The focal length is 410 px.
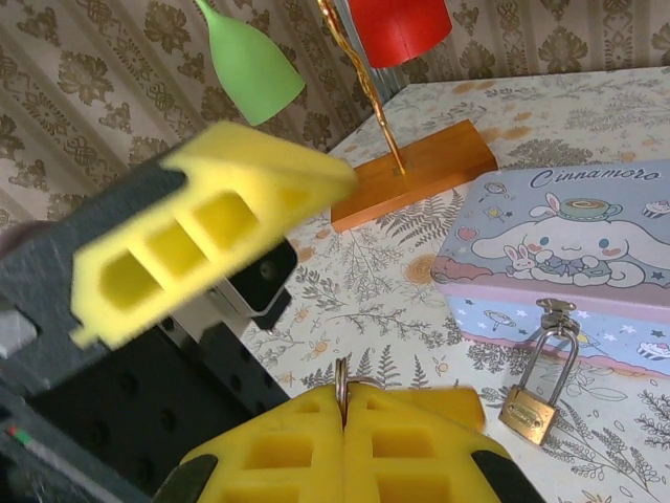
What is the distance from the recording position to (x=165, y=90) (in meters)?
0.630

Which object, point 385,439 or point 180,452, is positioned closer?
point 385,439

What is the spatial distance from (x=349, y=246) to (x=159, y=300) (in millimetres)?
426

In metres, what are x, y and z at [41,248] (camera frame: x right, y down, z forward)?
(-0.052, 0.000, 0.071)

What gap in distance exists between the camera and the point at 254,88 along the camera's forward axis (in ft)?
1.477

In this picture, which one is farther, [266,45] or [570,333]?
[266,45]

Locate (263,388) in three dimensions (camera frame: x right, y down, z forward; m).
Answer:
(-0.029, 0.053, 0.159)

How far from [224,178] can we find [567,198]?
288mm

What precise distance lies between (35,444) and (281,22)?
0.764 metres

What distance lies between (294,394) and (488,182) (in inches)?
10.03

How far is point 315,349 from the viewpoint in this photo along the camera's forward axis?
40.4 centimetres

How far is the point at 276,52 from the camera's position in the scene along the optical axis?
1.505 feet

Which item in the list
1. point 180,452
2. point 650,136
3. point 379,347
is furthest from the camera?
point 650,136

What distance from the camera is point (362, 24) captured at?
357mm

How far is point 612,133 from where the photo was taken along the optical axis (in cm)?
43.6

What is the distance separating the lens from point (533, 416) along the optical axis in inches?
10.02

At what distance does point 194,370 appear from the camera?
0.437ft

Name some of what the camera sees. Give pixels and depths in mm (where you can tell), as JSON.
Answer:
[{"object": "green glass", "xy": [251, 63]}, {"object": "thin metal ring", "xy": [342, 374]}, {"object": "red glass", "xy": [397, 23]}, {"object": "floral desk", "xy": [357, 283], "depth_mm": 447}, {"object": "pale blue cartoon tin", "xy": [565, 246], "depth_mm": 266}, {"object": "brass padlock", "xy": [529, 415], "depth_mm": 256}]
